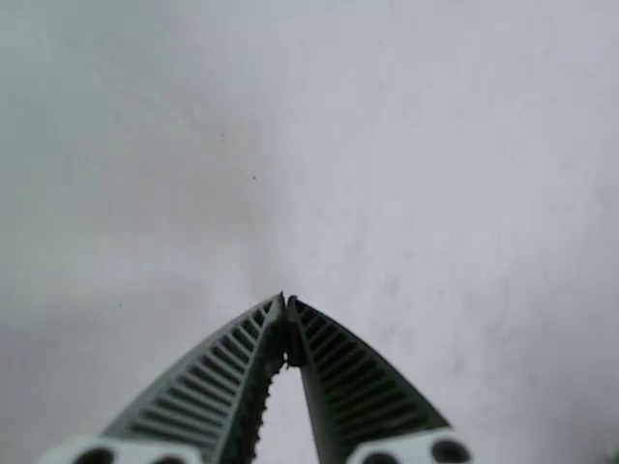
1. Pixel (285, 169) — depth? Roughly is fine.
6 in
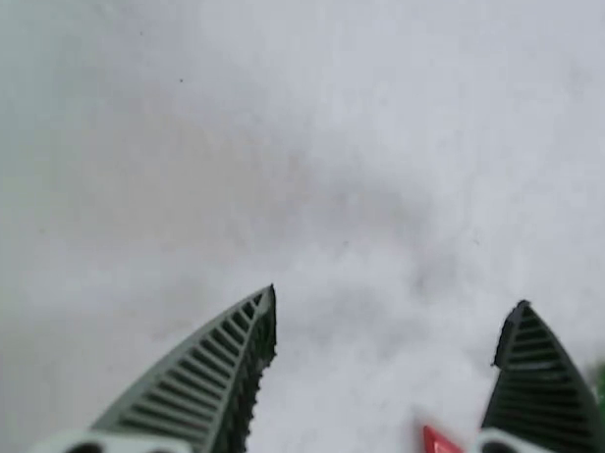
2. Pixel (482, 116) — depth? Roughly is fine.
6 in
